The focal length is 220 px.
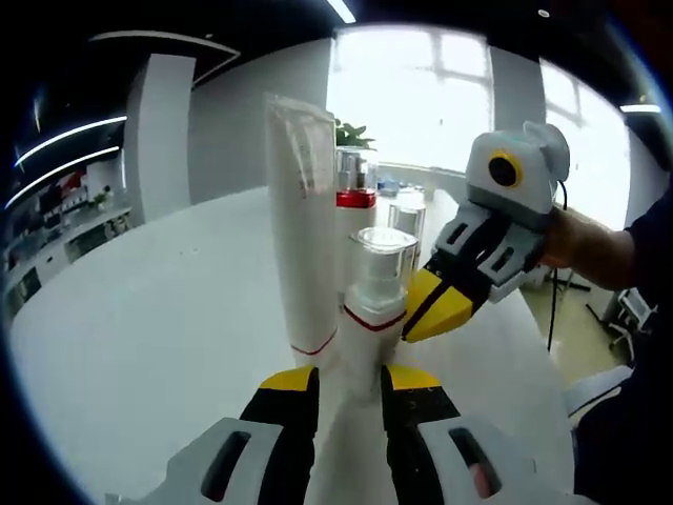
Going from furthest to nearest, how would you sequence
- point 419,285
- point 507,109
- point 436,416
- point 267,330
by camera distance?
1. point 507,109
2. point 267,330
3. point 419,285
4. point 436,416

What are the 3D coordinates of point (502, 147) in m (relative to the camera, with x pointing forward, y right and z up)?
(0.116, 0.112, 0.085)

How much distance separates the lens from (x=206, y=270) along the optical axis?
0.301 metres

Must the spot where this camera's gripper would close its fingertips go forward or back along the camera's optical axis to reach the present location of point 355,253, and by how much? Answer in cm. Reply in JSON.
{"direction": "back", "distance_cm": 2.6}

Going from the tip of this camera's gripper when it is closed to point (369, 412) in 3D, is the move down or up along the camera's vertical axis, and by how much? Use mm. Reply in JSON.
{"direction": "down", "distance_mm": 54}

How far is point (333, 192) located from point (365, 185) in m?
0.052

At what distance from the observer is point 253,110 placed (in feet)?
6.534

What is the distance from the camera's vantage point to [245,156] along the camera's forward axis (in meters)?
2.246

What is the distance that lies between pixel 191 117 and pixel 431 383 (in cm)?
322.1

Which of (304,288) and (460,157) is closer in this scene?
(304,288)

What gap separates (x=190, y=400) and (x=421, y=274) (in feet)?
0.672

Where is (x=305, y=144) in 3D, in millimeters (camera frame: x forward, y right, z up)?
(93, -19, 57)

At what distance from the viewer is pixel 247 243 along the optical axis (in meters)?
0.406

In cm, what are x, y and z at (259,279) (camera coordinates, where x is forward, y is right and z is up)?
(29.0, -12.0, -2.0)

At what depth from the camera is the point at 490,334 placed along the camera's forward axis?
198 millimetres

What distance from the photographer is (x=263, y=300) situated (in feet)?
0.811

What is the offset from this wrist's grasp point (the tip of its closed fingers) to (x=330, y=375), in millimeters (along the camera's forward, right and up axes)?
(37, -10, -37)

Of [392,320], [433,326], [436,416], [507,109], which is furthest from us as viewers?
[507,109]

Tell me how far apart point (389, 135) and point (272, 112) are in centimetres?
225.8

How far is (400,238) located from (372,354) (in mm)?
60

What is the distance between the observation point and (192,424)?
0.330ft

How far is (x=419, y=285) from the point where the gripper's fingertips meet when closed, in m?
0.068

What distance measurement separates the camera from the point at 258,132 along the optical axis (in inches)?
82.50

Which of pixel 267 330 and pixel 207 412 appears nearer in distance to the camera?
pixel 207 412

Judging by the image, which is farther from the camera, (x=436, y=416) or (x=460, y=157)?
(x=460, y=157)

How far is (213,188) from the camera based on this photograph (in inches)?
98.77

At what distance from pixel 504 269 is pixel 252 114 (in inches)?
112.42
